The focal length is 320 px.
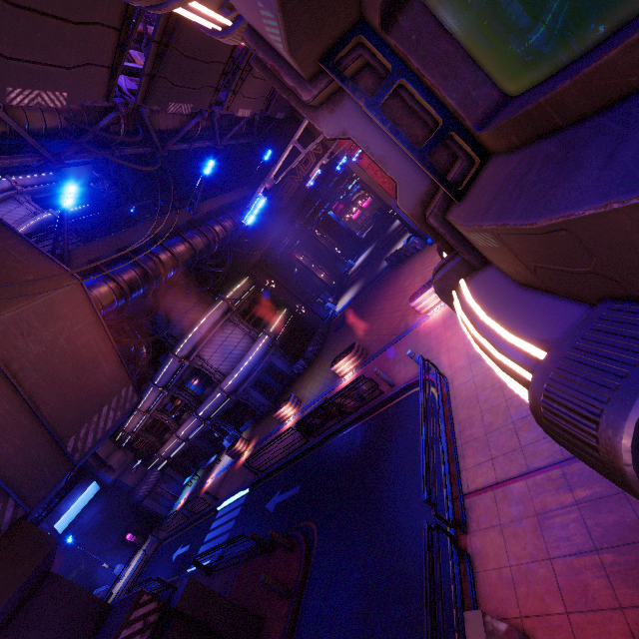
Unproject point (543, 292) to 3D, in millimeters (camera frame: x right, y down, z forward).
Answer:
(1561, -191, 2225)

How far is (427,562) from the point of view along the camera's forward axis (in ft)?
17.8

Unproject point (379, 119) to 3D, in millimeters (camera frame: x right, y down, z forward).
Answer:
(489, -1620, 2586)

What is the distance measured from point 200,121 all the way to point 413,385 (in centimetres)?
1569

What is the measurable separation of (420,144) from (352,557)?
10112 mm

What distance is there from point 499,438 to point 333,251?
41239mm

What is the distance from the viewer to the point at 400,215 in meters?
22.3

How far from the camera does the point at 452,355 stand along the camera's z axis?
11156mm

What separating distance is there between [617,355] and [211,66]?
549 inches

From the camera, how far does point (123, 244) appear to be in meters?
13.8

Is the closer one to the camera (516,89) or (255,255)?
(516,89)

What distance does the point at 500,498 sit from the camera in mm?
6477

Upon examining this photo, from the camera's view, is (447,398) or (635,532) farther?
(447,398)

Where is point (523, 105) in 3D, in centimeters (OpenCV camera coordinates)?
(116, -122, 182)

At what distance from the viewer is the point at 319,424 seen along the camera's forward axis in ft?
53.0

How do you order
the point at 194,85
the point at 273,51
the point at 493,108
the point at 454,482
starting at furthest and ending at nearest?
the point at 194,85
the point at 454,482
the point at 273,51
the point at 493,108

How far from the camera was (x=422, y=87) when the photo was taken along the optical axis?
2.42m

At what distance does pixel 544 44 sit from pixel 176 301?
26839 mm

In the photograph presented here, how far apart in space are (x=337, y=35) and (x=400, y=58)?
1.60 ft

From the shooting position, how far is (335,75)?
251 cm

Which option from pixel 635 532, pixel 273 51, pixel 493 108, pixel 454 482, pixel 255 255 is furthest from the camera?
pixel 255 255

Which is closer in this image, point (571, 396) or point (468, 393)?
point (571, 396)

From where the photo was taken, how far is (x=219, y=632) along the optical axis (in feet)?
29.7
